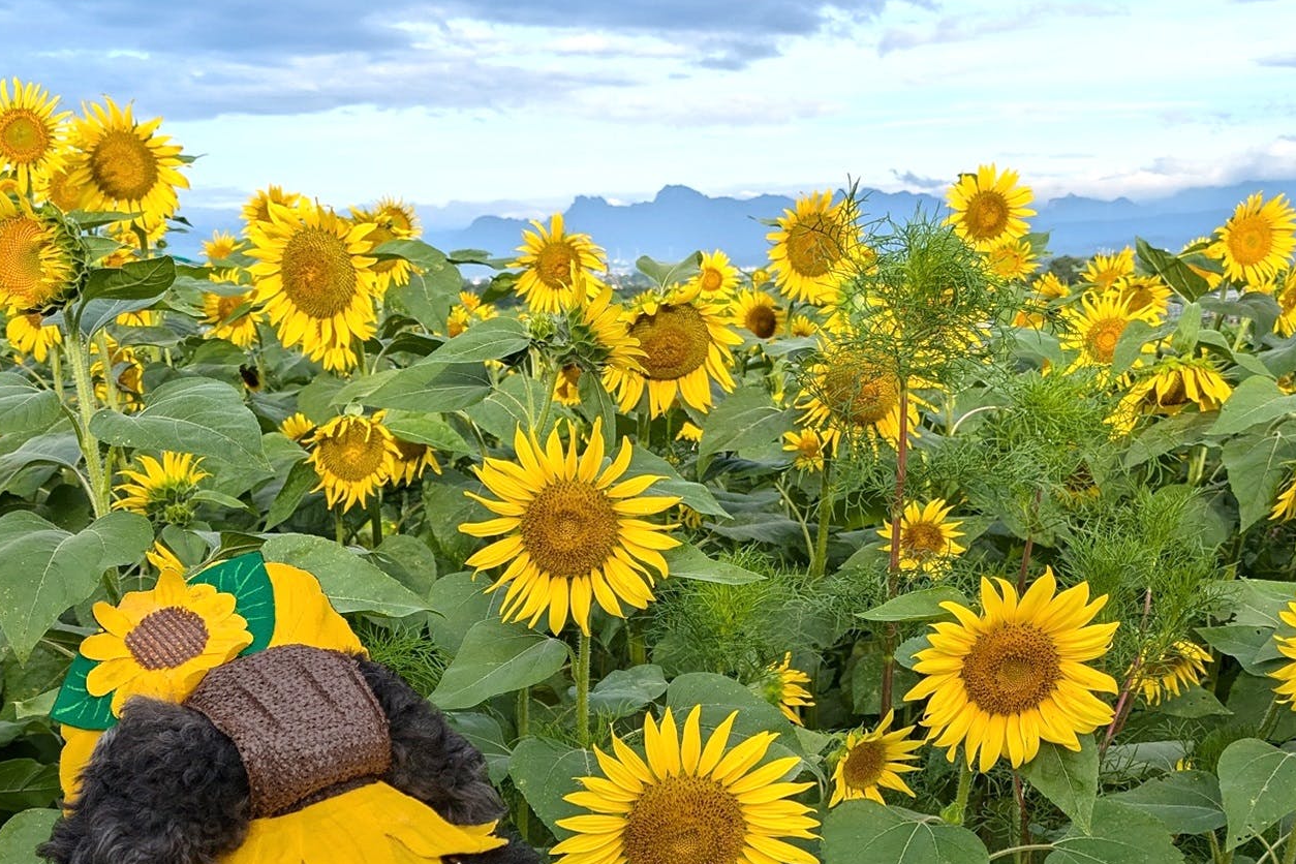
Question: Give me the depth of the green leaf at (49, 566). Tell me briefly.
Answer: Estimated at 1.42 metres.

Question: Depth check: which is nearer the camera, the sunflower at (1015, 672) or the spot at pixel (654, 347)? Tell me briefly.
Answer: The sunflower at (1015, 672), it seems.

Question: Can you estimate how far the brown sunflower center at (684, 834) is from the green leaf at (49, 566)? Answer in a sentence.
Answer: They're about 0.54 metres apart.

Question: The brown sunflower center at (684, 834): less than 2 metres from camera? (Y/N)
Answer: Y

Question: Is the spot at pixel (311, 618) nearer the camera than the spot at pixel (915, 370) is? (Y/N)
Answer: Y

Question: What is the depth value of the spot at pixel (43, 253)? Answer in a sentence.
Answer: It's roughly 1.56 metres from the lens.

Question: Any idea how far the sunflower at (1015, 672) is from the spot at pixel (915, 370)? Tell me briefly.
Answer: Somewhere around 0.29 metres.

Question: What's the spatial distance between the spot at pixel (43, 253) and the spot at pixel (311, 618)? Tell me briefly.
Answer: Approximately 0.57 metres.

